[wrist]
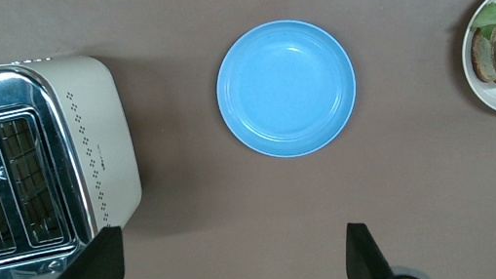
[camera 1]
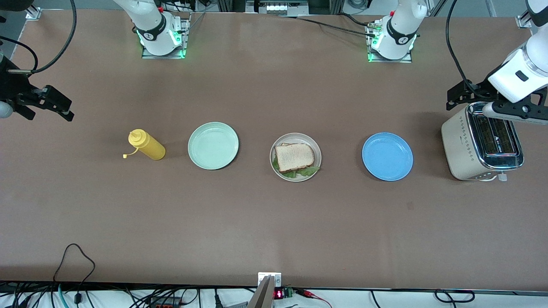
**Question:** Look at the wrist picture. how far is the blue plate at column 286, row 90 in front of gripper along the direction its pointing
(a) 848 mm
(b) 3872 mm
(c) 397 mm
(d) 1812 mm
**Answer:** (c)

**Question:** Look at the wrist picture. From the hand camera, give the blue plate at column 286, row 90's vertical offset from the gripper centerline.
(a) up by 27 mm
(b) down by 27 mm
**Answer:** (a)

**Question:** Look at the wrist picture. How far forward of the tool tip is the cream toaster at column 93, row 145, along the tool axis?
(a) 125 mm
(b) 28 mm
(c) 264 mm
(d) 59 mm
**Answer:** (c)

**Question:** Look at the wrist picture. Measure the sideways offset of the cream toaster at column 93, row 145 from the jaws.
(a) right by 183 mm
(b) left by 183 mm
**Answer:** (b)

